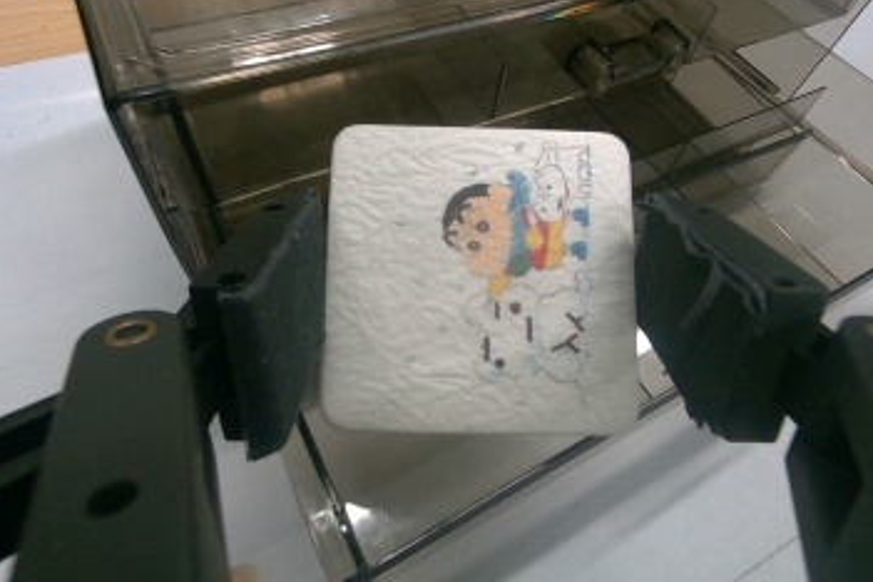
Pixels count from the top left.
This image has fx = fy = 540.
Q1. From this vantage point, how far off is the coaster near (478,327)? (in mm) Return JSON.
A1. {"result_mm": 89}

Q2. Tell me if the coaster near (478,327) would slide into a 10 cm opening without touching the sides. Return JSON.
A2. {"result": true}

